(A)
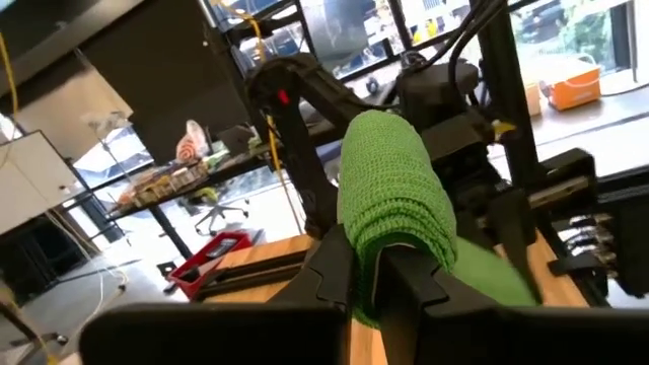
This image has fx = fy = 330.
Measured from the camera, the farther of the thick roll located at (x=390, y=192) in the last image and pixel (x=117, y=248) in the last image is pixel (x=117, y=248) in the last image.
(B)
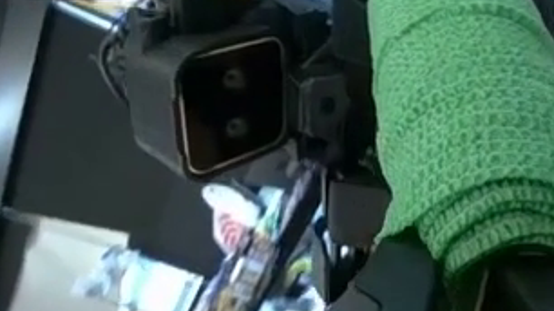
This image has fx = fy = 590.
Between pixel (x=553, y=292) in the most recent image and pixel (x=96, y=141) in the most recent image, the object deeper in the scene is pixel (x=96, y=141) in the most recent image.
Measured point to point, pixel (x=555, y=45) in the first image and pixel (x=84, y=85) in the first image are 4.50 metres apart.
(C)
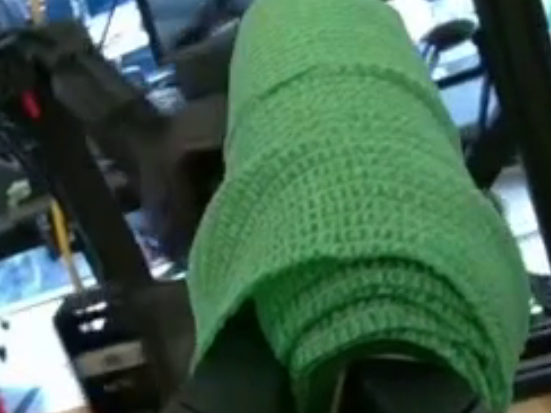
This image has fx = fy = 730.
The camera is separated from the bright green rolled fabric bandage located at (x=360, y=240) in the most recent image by 0.09 metres.
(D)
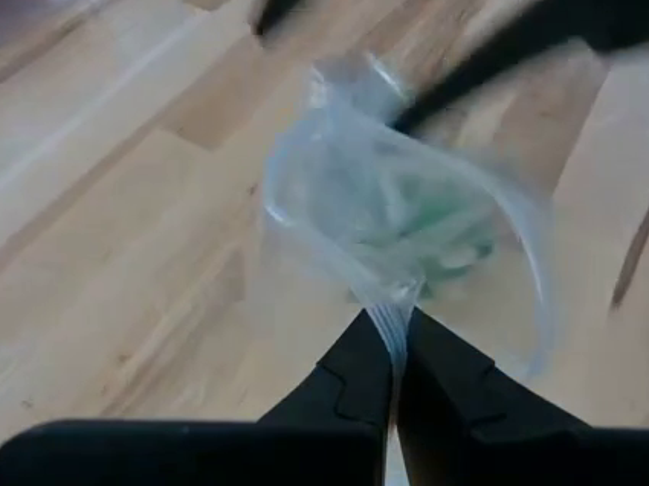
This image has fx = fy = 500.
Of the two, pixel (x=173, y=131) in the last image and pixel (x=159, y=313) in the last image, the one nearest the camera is pixel (x=159, y=313) in the last image.
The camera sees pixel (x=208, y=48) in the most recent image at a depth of 0.34 metres.
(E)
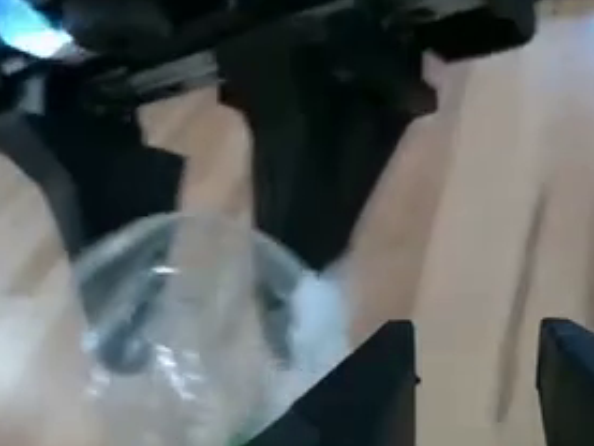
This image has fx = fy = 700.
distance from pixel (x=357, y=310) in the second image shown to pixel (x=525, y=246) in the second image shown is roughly 0.04 metres
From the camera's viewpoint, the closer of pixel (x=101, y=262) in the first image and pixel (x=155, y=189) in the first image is pixel (x=155, y=189) in the first image.
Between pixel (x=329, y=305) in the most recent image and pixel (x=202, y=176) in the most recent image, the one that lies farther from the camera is pixel (x=202, y=176) in the most recent image.
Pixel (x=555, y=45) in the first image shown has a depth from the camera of 2.59 metres.
